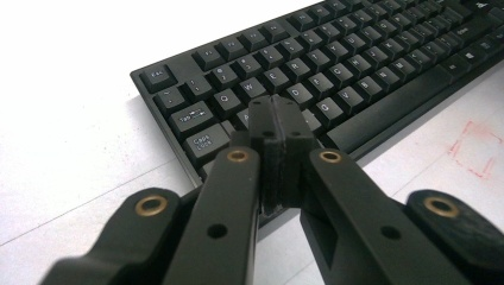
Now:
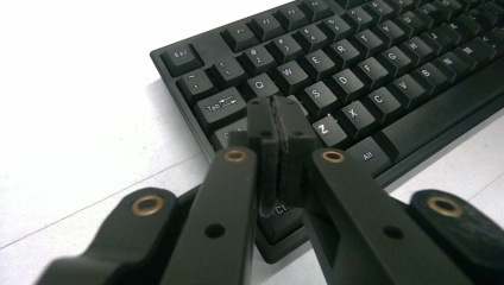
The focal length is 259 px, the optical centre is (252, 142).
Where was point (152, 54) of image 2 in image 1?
[132, 74]
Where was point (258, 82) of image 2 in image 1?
[223, 96]
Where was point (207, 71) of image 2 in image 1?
[180, 88]
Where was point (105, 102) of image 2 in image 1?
[90, 117]
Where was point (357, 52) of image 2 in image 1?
[307, 69]
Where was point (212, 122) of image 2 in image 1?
[183, 131]
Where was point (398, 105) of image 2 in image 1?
[341, 112]
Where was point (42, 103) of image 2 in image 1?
[32, 120]
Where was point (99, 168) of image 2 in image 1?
[86, 174]
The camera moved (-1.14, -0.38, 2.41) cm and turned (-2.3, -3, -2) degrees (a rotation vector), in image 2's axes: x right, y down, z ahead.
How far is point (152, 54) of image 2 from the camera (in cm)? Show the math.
In image 1: (132, 74)
Lens distortion: small
With the camera's turn undone = (132, 74) rotated by (2.3, 3, 2) degrees = (149, 61)
Disparity in y = 61 - 54 = 7 px, too small to triangulate
Depth by eye ~ 14.4 cm
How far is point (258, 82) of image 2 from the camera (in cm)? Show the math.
In image 1: (223, 96)
Lens distortion: small
With the camera's turn undone = (223, 96) rotated by (2.3, 3, 2) degrees = (238, 85)
Disparity in x = 238 - 258 = -20 px
Pixels from centre = 238 - 252 = -14 px
Depth = (focal length * move right - pixels from centre * move ahead) / disparity = (259 * (-1.14) - (-14) * 2.41) / (-20) = (-295.26 - (-33.74)) / (-20) = -261.52 / (-20) = 13.1 cm
